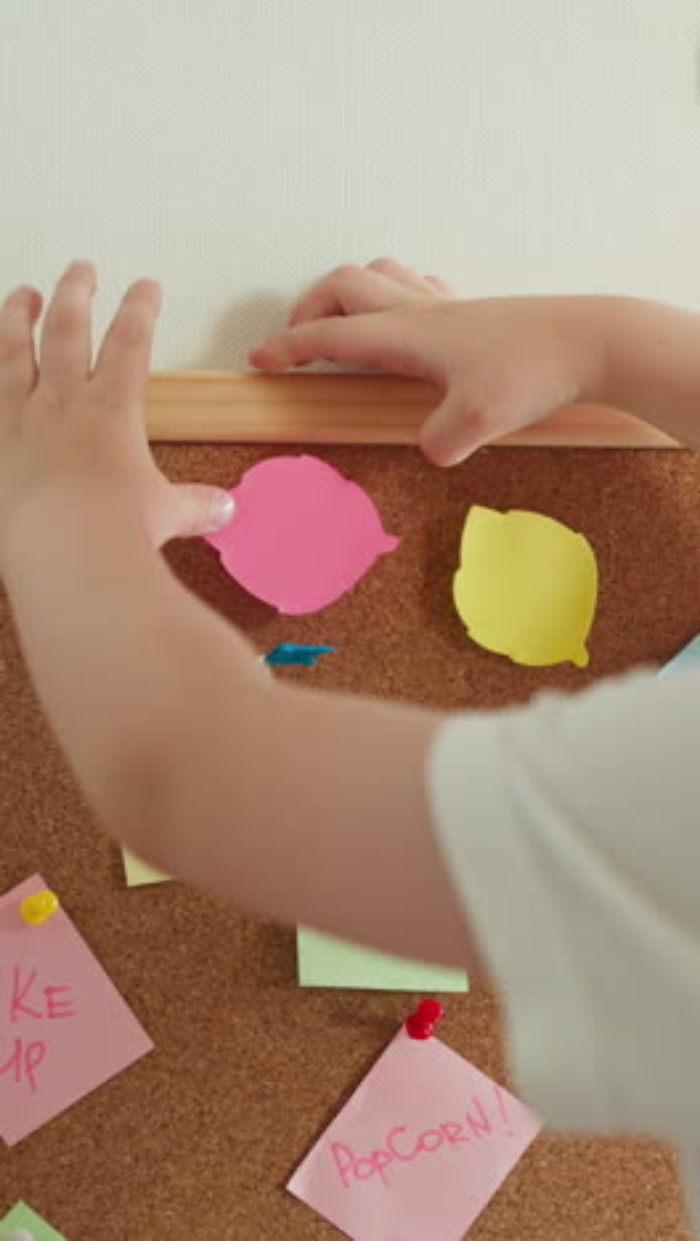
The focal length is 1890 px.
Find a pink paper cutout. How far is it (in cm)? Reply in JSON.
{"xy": [300, 534], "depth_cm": 74.0}
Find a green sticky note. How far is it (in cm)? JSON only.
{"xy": [369, 969], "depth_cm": 72.2}
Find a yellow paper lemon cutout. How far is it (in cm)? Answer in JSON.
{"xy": [526, 587], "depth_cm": 75.8}
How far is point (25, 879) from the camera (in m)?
0.708
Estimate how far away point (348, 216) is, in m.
0.774
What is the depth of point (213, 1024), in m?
0.710
